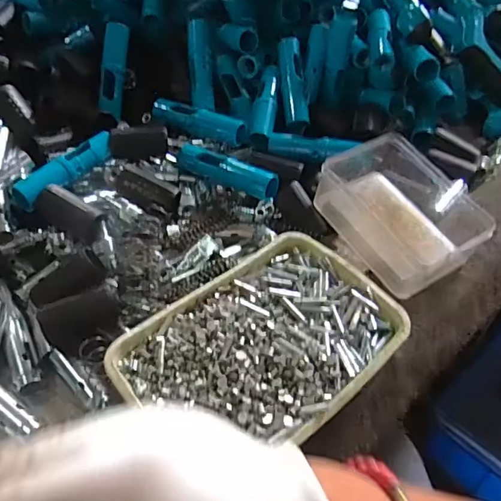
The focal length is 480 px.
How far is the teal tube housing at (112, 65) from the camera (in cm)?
60.3
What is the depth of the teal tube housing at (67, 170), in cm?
49.3
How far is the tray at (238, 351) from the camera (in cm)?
36.7
